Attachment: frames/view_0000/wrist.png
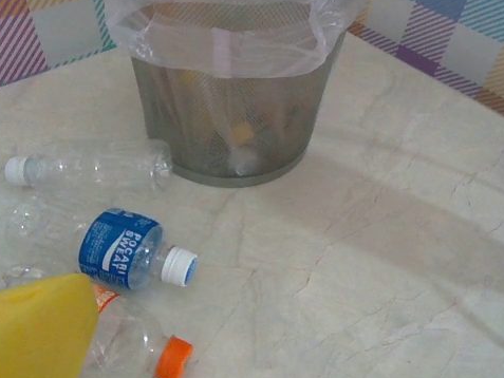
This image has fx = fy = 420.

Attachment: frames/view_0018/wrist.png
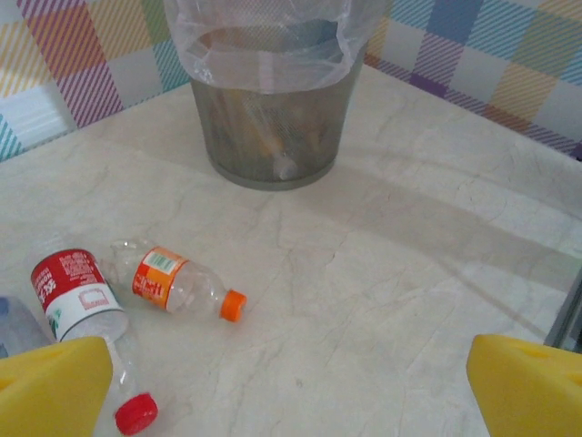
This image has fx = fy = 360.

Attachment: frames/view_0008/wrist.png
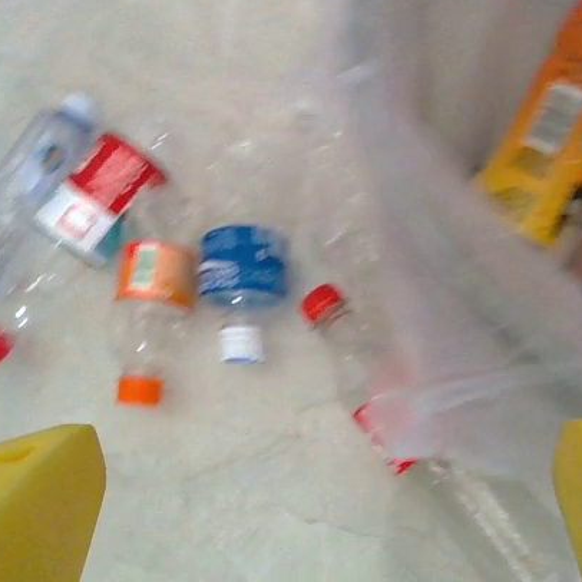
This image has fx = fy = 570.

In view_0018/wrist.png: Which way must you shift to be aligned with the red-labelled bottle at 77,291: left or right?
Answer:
Looks like left.
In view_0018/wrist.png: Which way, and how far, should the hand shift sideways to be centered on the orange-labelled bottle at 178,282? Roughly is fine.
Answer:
It comes to 11 centimeters left.
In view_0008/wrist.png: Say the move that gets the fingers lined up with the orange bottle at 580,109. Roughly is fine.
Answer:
That's 13 centimeters right and 1 centimeter up.
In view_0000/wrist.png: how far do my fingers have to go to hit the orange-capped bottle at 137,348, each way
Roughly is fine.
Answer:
The fingertips need to go 12 centimeters left, 20 centimeters down and 14 centimeters forward.
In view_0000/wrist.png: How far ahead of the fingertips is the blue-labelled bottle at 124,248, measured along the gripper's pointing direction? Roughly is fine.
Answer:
The blue-labelled bottle at 124,248: 20 centimeters.
